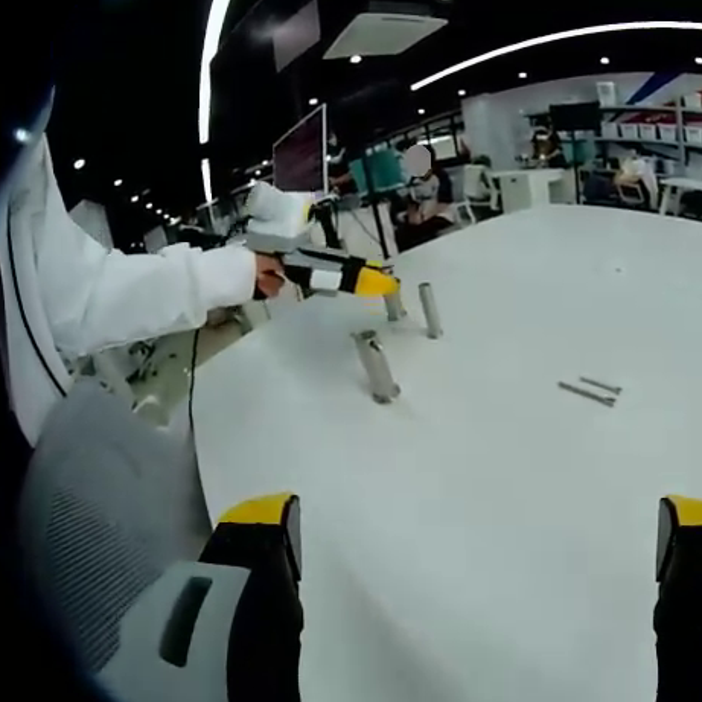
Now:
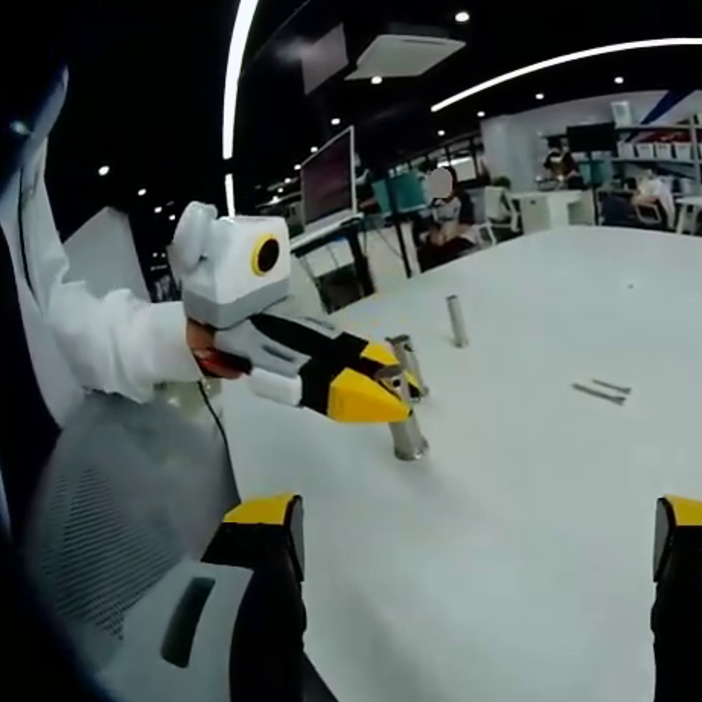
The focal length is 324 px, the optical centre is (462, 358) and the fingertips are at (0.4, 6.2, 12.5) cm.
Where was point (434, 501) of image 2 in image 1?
[422, 501]
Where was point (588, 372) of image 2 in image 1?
[575, 369]
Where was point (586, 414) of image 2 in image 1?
[574, 414]
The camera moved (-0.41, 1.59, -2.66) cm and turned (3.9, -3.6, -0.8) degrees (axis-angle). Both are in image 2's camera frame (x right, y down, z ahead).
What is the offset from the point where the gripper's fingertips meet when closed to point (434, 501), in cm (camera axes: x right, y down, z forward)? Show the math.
Same point in image 1: (422, 501)
Lens distortion: too large to triangulate
Depth ~ 20.7 cm
Right of the camera ~ -1.9 cm
Down from the camera ~ 9.8 cm
From the fingertips = (right, down, depth) - fingertips = (-1.9, 9.8, 20.7) - (0.4, 6.2, 12.5) = (-2.3, 3.6, 8.2) cm
Between the fingers? no
